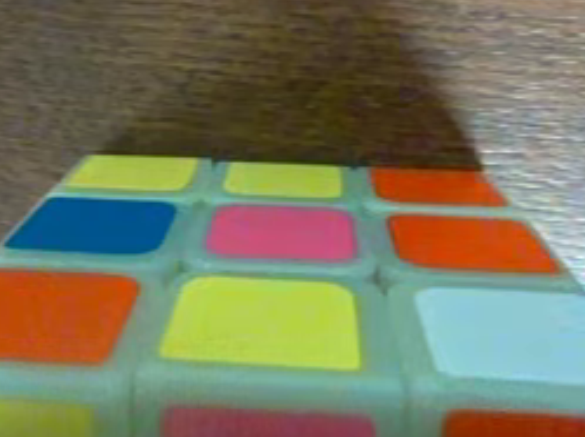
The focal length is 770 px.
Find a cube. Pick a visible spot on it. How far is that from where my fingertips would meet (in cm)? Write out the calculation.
Where the fingertips would meet: at (240, 432), depth: about 9.5 cm
Cube: at (266, 381), depth: about 5.4 cm
Ahead = object depth - fingertip depth = 5.4 - 9.5 = -4.1 cm
Right of the fingertips: about 0.2 cm
Down from the fingertips: about -1.9 cm
Total distance = sqrt(ahead^2 + right^2 + down^2) = sqrt((-4.1)^2 + 0.2^2 + (-1.9)^2) = 4.5 cm
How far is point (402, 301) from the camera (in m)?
0.067
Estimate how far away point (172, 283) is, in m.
0.068
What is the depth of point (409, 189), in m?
0.098
